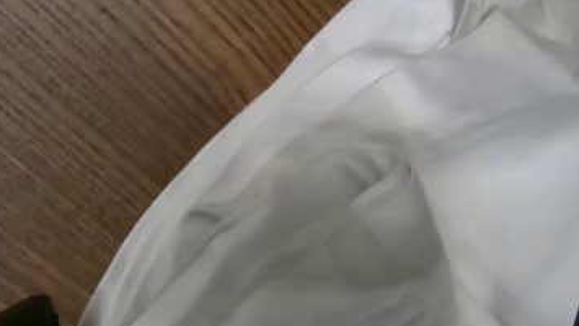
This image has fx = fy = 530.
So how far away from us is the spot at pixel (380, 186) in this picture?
14.2 cm
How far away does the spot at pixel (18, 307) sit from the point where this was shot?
8.9 cm
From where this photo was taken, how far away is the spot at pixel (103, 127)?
13.1 cm
